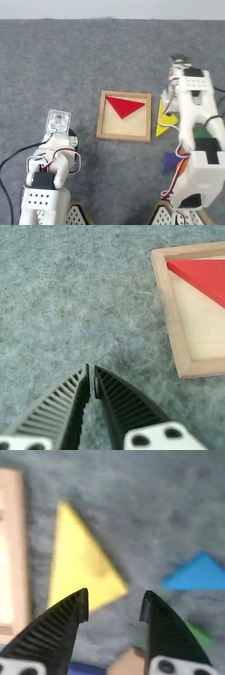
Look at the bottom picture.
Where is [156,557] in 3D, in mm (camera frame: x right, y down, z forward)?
(29, -3, 144)

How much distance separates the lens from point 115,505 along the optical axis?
128 mm

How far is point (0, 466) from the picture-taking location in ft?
0.39

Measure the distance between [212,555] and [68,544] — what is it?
3.66 inches

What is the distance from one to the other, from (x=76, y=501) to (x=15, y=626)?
10.5cm

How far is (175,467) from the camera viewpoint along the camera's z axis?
12.0cm

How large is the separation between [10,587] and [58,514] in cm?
6.5

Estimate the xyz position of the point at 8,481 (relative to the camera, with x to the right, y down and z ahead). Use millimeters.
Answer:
(-57, -45, 113)

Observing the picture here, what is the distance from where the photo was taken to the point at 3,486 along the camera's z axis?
115 mm

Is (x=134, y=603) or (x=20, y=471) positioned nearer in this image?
(x=20, y=471)

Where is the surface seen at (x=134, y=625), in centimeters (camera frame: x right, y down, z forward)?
(1.7, 4.9, 16.9)

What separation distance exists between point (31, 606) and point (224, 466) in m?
0.15

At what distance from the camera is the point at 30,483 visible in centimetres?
12.2

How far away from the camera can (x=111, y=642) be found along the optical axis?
0.18 m

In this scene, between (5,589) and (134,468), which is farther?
(5,589)

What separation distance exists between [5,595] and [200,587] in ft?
0.45

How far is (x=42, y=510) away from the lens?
12.9cm

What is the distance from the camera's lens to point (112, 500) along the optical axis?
12.7cm

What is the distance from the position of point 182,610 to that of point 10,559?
128 millimetres

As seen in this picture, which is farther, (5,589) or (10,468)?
(5,589)

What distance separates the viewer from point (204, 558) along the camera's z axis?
5.50 inches
